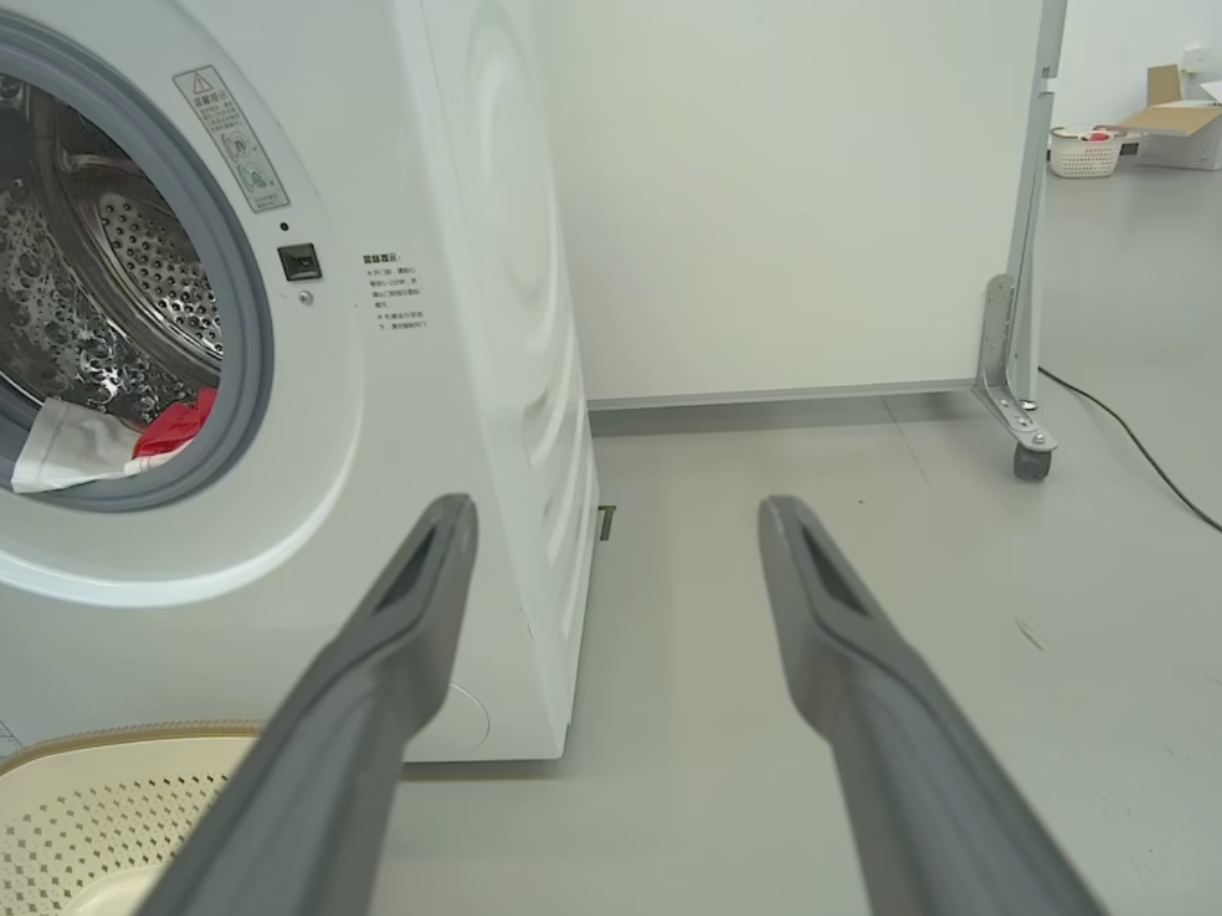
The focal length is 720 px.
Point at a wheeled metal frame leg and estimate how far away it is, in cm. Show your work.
Position in the image: (997, 313)
Opposite edges: (985, 299), (1030, 478)
Span in the image = sqrt((1030 - 985)**2 + (478 - 299)**2) = 185 px
Physical span ~ 25.3 cm
Distance = focal length * physical span / span in the image = 720 * 25.3 / 185 = 98.5 cm
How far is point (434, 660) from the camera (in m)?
0.089
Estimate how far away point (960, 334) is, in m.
1.003
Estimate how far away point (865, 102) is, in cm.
83.2
